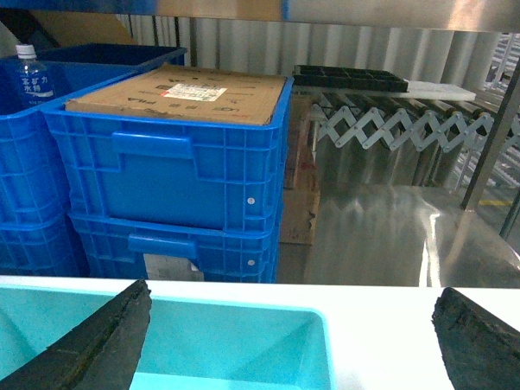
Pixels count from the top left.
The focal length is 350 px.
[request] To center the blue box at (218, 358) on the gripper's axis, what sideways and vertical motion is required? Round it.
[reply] 5 centimeters left, then 22 centimeters down
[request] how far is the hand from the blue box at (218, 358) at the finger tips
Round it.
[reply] roughly 27 centimeters
